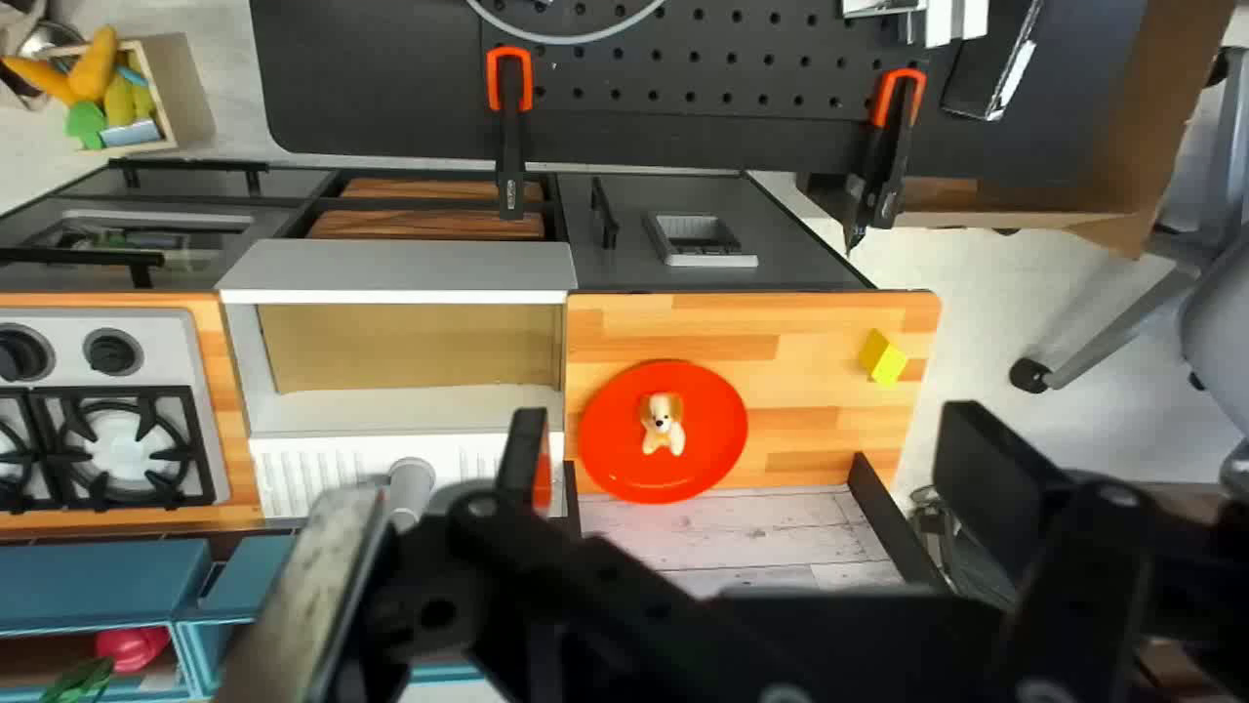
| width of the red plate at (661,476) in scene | 7.1 in |
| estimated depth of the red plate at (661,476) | 31.6 in |
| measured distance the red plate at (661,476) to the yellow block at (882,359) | 10.6 in |
